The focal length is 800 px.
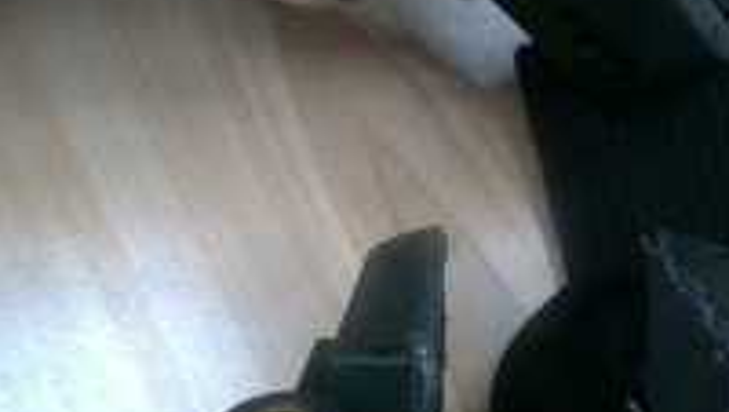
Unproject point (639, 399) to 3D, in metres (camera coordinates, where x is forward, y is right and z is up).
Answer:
(0.099, 0.036, -0.025)

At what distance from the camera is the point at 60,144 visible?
0.483 ft

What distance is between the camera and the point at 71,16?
158mm

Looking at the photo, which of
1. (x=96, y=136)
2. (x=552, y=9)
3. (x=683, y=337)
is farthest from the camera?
(x=96, y=136)

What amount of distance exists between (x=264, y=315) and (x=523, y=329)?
0.042m

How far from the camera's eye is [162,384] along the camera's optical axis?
0.422 ft

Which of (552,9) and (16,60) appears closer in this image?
(552,9)

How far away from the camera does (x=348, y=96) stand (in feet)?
0.483

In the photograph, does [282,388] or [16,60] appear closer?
[282,388]

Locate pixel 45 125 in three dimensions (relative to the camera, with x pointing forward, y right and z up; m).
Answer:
(0.149, -0.055, 0.014)

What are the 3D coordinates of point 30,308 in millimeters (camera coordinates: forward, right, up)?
(135, -53, -17)

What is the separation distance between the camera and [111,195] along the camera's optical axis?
5.62 inches

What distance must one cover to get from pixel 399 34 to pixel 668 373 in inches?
3.48

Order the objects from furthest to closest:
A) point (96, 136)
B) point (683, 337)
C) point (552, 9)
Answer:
point (96, 136) > point (552, 9) > point (683, 337)

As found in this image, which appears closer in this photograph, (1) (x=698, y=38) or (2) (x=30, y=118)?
(1) (x=698, y=38)

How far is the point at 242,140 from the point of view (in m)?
0.145

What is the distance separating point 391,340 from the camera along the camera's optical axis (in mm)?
74

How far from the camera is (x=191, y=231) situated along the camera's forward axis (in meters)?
0.139

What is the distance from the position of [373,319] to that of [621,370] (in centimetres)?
4.2

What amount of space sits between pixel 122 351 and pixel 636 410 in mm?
81

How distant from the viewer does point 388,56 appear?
0.493ft

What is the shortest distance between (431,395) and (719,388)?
0.093 ft

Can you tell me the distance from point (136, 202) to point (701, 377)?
9.9 cm
